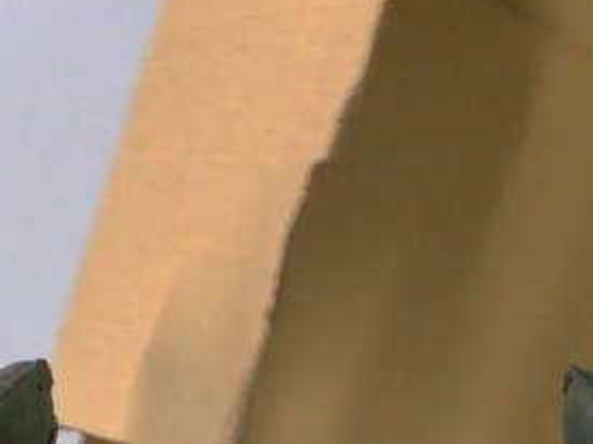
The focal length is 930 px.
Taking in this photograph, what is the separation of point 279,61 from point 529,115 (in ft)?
0.522

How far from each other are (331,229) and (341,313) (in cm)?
2.6

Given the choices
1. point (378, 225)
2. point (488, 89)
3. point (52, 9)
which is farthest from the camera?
point (52, 9)

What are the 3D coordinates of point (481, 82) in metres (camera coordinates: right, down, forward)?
(0.063, -0.047, 0.314)

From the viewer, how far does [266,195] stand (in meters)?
0.177

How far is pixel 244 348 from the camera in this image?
0.167 metres

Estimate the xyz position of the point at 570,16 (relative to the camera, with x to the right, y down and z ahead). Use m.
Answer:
(0.097, -0.072, 0.327)

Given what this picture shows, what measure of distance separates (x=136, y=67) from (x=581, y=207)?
0.337 metres

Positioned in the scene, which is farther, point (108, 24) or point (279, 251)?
point (108, 24)

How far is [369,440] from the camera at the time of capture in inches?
10.71

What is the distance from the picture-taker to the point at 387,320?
0.284 metres

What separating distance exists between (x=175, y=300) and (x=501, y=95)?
0.574 ft

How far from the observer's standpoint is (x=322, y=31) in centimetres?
18.3

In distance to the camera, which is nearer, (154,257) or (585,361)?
(154,257)

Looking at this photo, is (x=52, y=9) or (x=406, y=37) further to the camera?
(x=52, y=9)

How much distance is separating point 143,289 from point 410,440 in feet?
0.408

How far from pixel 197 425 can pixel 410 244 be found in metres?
0.141

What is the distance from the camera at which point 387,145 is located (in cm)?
29.4

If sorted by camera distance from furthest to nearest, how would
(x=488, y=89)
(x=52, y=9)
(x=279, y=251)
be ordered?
1. (x=52, y=9)
2. (x=488, y=89)
3. (x=279, y=251)

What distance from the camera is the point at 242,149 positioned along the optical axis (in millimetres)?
186

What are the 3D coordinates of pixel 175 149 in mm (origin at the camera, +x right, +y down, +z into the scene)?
(-25, -15, 197)

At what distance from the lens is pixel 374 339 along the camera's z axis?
11.03 inches

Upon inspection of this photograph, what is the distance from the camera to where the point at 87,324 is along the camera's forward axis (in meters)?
0.193
